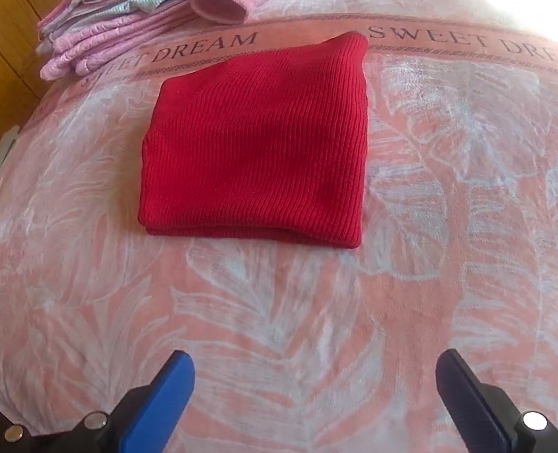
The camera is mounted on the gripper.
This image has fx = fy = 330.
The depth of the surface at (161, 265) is 29.4cm.
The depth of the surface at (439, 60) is 36.8cm.
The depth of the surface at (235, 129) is 28.3cm.
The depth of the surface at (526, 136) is 28.4cm.
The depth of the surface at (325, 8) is 49.5cm.
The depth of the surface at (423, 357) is 20.7cm.
